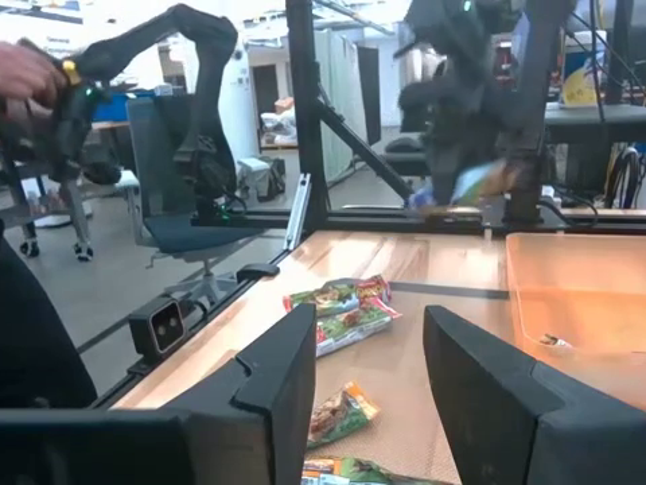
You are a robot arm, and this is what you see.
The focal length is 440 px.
(1) Give the depth of pixel (98, 349) relative to the camera. Report lengths in meters.
Solution: 2.038 metres
(2) Estimate how far from the lens pixel (283, 363) is. Report lengths in meters.
Solution: 0.073 metres
(3) From the viewpoint of this shot, is pixel (255, 330) under 1.1 metres away?
Solution: Yes
(4) What is the depth value of pixel (568, 353)? Report lengths in meters.
Solution: 0.295 metres
(5) Quick one: pixel (423, 220) or pixel (135, 406), which is farther out from the camera?
Solution: Pixel (423, 220)
(6) distance from camera to pixel (327, 342)? Report lengths in meters.
Solution: 0.425 metres
